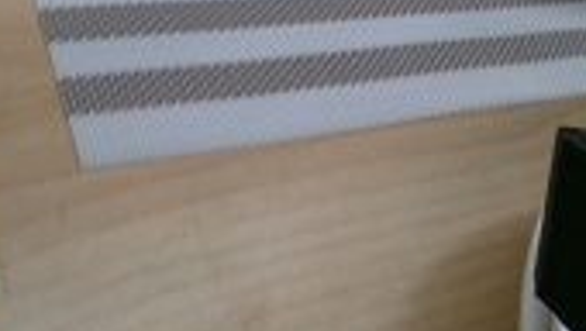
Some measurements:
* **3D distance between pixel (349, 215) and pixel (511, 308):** 1.8 inches
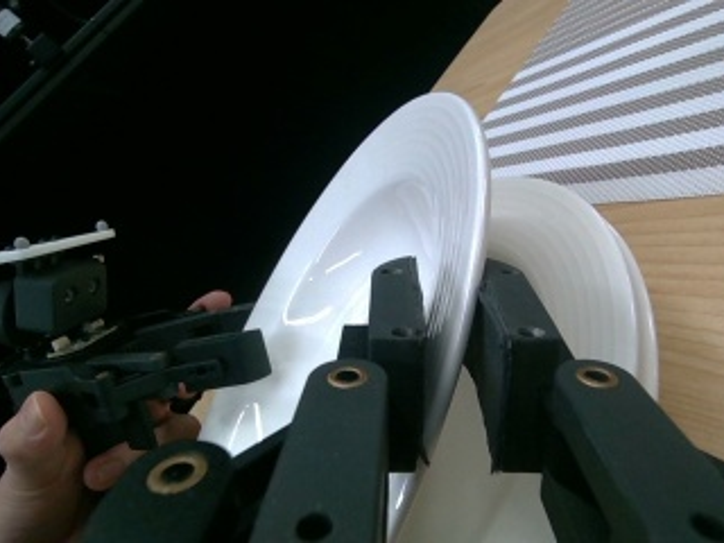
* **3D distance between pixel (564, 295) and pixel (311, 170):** 42.4 inches
